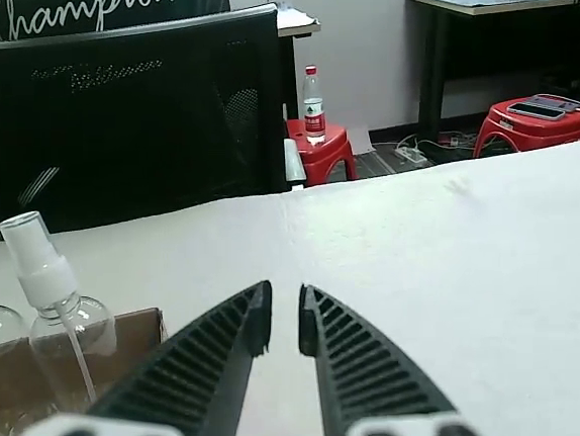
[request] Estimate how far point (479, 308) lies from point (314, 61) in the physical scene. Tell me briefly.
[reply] Approximately 216.1 cm.
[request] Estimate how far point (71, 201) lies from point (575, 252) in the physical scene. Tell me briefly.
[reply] Approximately 60.8 cm.
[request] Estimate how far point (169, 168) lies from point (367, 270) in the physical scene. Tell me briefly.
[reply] Approximately 35.5 cm.
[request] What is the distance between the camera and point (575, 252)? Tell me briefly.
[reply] 41.0 cm or so.
